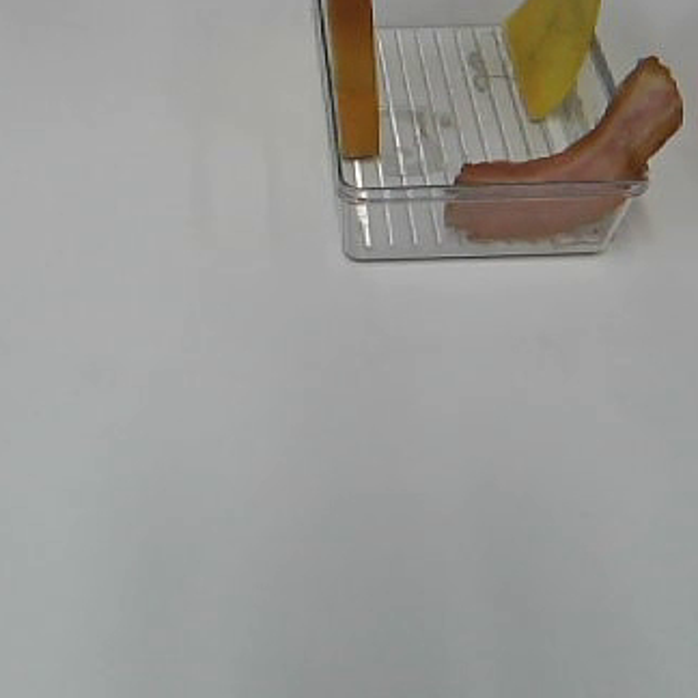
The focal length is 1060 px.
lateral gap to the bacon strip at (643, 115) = right 15.7 cm
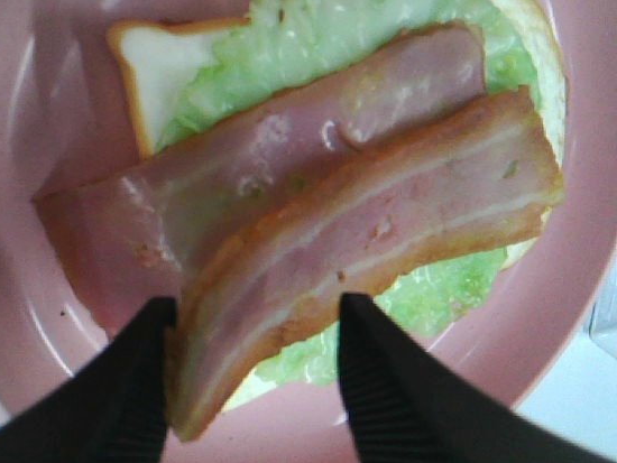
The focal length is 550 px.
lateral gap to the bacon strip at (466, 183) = right 5.9 cm
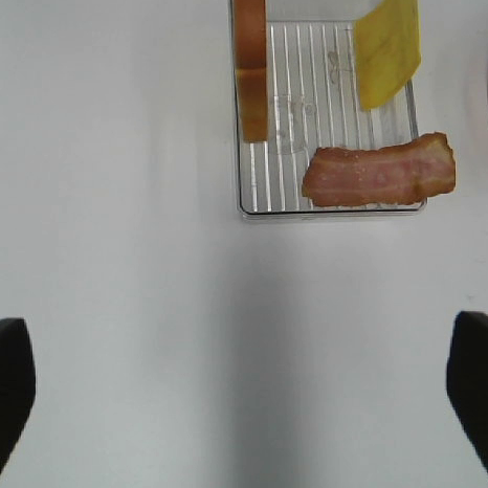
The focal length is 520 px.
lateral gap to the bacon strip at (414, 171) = right 12.7 cm
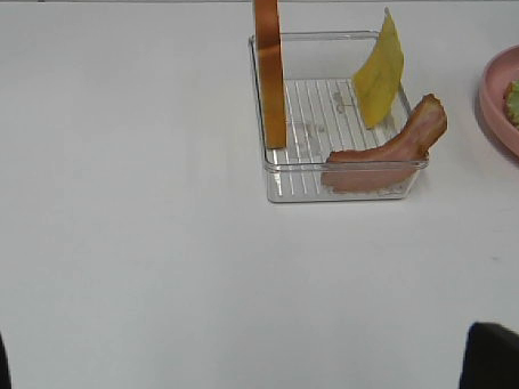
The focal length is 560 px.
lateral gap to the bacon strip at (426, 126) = right 15.7 cm
